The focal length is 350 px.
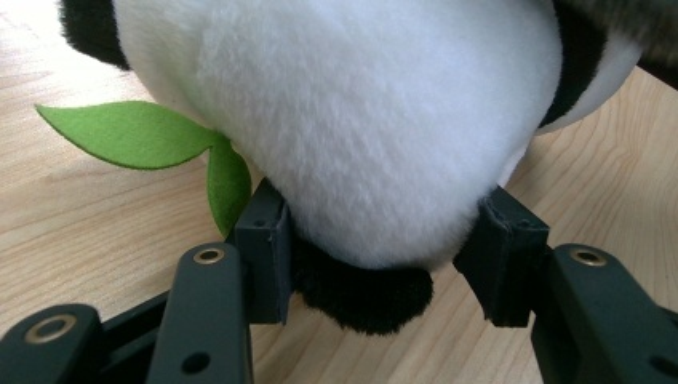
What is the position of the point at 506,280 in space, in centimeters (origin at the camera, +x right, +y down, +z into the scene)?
(3.6, 1.9, 7.5)

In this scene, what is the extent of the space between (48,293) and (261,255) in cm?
8.2

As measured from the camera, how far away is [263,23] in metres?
0.084

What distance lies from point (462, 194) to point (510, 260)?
0.021 metres

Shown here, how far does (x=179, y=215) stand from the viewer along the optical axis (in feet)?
0.439

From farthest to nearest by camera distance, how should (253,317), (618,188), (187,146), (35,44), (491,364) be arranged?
(618,188) > (35,44) > (491,364) > (187,146) > (253,317)

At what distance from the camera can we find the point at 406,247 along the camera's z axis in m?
0.094

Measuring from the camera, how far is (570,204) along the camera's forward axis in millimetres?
208

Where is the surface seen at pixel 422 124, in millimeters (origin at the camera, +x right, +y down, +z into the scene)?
(21, -17, 85)

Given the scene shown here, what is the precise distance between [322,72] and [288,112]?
0.043ft

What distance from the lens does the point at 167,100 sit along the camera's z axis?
11.2 cm

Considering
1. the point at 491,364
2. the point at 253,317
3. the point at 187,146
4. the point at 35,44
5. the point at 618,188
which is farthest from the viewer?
the point at 618,188

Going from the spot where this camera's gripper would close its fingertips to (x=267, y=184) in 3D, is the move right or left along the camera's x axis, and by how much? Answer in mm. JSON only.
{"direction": "left", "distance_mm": 29}

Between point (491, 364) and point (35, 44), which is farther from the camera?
point (35, 44)

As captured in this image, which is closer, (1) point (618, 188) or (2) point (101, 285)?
(2) point (101, 285)

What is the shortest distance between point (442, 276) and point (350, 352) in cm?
5.5

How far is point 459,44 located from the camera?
86 millimetres

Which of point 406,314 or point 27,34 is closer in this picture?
point 406,314

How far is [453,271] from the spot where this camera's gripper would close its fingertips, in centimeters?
6.9

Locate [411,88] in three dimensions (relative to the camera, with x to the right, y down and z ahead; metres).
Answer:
(0.018, -0.025, 0.084)

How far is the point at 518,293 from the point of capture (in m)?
0.076

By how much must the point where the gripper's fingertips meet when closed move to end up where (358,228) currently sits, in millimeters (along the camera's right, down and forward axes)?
(-5, 8, -19)

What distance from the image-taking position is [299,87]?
85 millimetres

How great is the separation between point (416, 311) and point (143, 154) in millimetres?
90

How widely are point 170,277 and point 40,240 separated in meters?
0.043

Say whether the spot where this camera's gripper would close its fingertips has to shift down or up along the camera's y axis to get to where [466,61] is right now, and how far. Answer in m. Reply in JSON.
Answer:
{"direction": "up", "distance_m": 0.035}

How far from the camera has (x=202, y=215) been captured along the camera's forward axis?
0.448 feet
